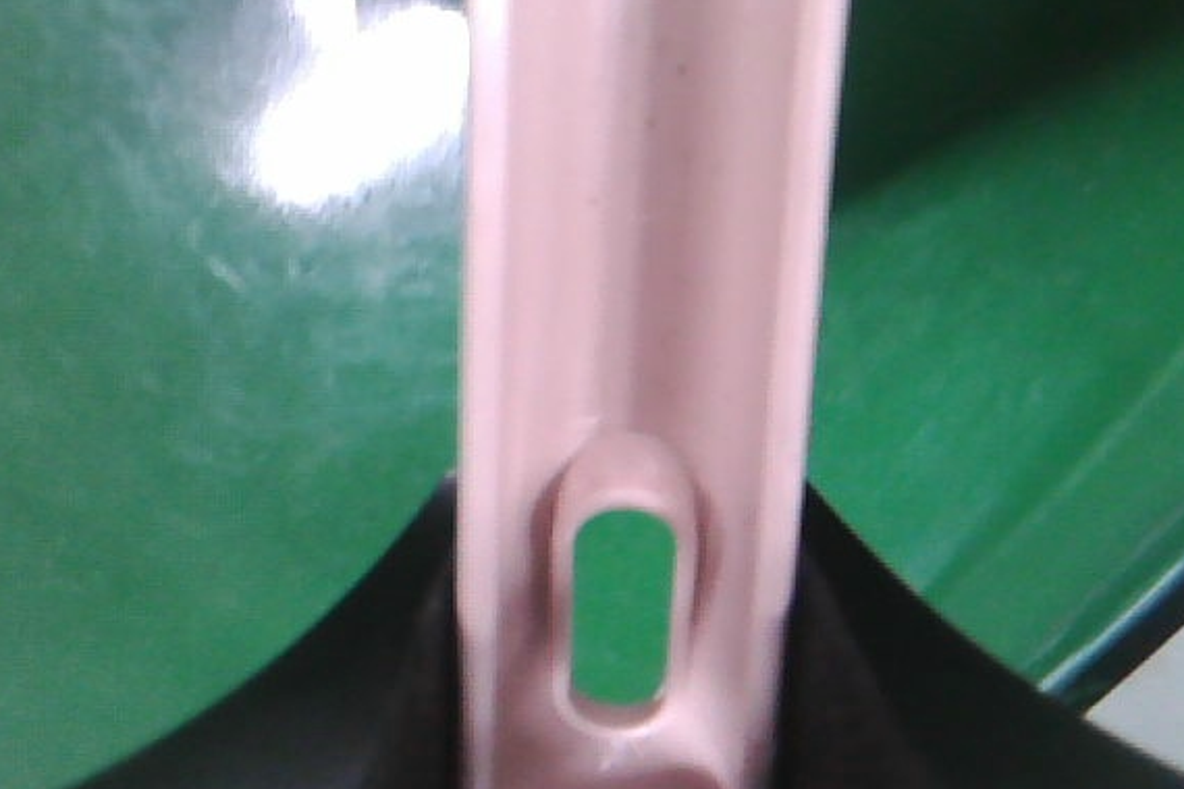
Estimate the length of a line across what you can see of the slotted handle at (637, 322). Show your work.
Physical span ≈ 3.3 cm
Edge pixels: (463, 321), (816, 325)
Apparent span = √((816 − 463)² + (325 − 321)²) = 353 px
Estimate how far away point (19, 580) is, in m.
0.223
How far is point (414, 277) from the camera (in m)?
0.185
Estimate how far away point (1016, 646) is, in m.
0.229
